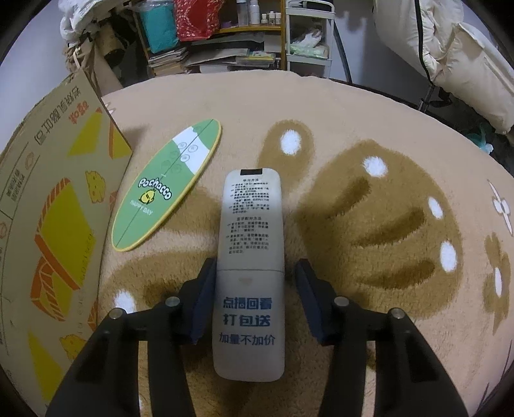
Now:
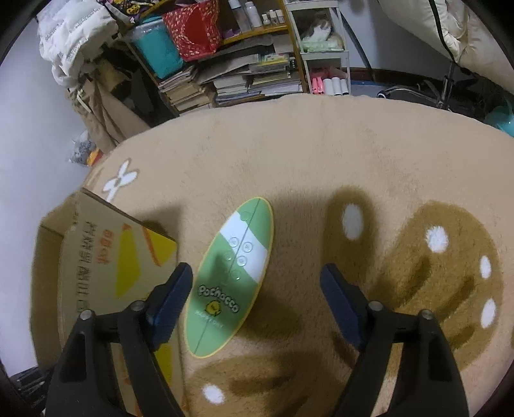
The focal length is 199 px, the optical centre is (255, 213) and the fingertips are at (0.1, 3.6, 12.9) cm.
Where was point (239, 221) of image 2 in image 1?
[191, 132]
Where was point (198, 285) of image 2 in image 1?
[140, 179]
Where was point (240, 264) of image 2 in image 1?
[183, 160]
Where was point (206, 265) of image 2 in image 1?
[152, 163]
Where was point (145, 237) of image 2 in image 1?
[109, 129]
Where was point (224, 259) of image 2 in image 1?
[170, 157]
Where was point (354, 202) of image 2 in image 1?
[295, 130]
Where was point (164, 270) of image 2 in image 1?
[114, 164]
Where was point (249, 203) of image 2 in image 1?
[203, 122]
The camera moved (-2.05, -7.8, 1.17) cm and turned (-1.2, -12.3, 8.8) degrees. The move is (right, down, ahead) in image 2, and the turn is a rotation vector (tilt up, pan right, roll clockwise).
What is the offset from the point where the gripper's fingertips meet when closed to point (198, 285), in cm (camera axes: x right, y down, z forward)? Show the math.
Same point in image 1: (140, 179)
Lens distortion: too large to triangulate
Depth ≈ 14.8 cm
Right of the camera ≈ -4.6 cm
Down from the camera ≈ 5.9 cm
From the fingertips = (right, down, depth) - fingertips = (-4.6, 5.9, 14.8) - (0.1, 3.6, 12.9) = (-4.7, 2.3, 1.9) cm
Between the fingers? no
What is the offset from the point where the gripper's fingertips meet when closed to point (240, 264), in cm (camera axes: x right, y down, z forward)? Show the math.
Same point in image 1: (183, 160)
Lens distortion: small
Without the rotation = (183, 160) rotated by (1.2, 12.3, -8.8) degrees = (221, 166)
Disparity in y = 166 - 264 = -98 px
Pixels from centre = 166 - 213 = -47 px
Depth = (focal length * move down - pixels from centre * move ahead) / disparity = (199 * (-7.8) - (-47) * 1.17) / (-98) = (-1552.2 - (-54.99)) / (-98) = -1497.21 / (-98) = 15.3 cm
Right of the camera = (x - centre x) * depth / focal length = (240 - 255) * 15.3 / 199 = -1.2 cm
Down from the camera = (y - centre y) * depth / focal length = (264 - 213) * 15.3 / 199 = 3.9 cm
From the fingertips = (right, down, depth) - fingertips = (-1.2, 3.9, 15.3) - (0.1, 3.6, 12.9) = (-1.3, 0.3, 2.4) cm
Between the fingers? no
